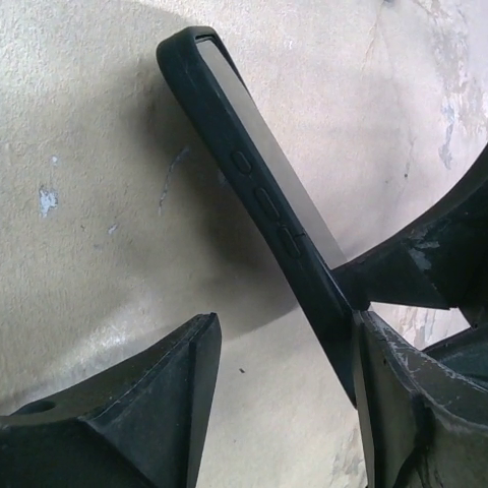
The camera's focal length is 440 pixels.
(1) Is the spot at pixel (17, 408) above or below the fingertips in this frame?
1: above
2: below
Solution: 2
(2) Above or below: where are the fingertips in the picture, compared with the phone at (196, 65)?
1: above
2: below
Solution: 2
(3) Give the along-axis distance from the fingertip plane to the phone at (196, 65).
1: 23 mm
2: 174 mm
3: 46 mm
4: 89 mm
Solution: 3
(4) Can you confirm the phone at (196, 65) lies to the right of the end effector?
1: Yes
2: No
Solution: 2
